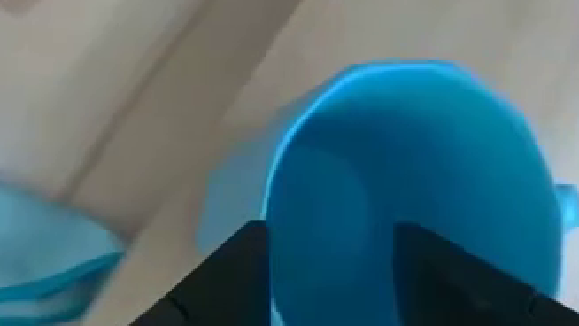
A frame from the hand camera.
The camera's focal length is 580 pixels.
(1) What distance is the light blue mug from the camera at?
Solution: 0.190 meters
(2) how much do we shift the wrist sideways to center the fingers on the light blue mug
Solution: 0.024 meters to the right
